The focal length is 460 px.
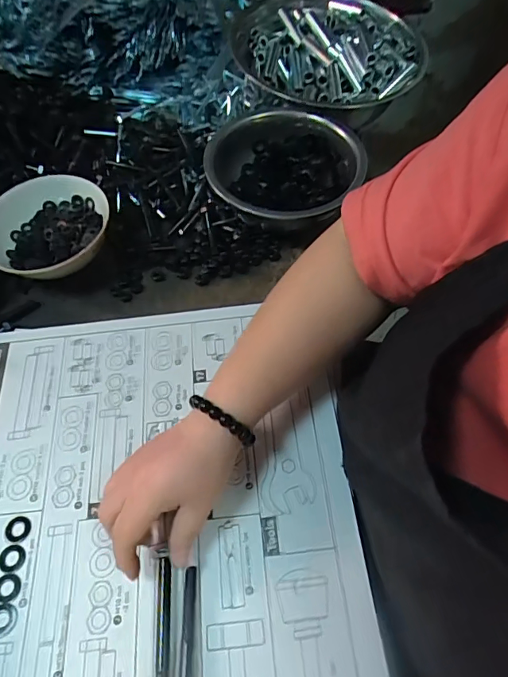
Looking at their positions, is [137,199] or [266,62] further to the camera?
[266,62]

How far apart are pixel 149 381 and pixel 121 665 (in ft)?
0.705

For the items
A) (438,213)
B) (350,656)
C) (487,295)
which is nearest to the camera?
(487,295)

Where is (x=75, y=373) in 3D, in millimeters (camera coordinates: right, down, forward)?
(-168, 33, 436)

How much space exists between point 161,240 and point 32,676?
1.357ft

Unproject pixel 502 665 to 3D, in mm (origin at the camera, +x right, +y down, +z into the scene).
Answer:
(107, 142, 199)

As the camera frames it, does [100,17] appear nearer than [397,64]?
No

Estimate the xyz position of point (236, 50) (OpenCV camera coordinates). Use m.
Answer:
(-0.025, -0.415, 0.664)

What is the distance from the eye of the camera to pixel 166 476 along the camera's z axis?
12.49 inches

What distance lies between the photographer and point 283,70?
67.3cm

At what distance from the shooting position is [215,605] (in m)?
0.332

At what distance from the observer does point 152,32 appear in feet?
2.417

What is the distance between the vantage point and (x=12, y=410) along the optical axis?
0.419m

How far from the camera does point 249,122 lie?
0.570 m

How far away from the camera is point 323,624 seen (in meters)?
0.324

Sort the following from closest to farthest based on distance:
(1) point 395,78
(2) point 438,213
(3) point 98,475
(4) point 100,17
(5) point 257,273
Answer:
(2) point 438,213, (3) point 98,475, (5) point 257,273, (1) point 395,78, (4) point 100,17

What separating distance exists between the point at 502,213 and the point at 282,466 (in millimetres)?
248

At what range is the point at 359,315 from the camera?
360mm

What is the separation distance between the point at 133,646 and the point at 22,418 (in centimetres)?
21.0

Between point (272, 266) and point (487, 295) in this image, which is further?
point (272, 266)

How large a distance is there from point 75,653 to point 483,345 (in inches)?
13.12

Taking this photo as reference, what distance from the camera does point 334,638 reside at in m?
0.319

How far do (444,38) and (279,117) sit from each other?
2.889 ft
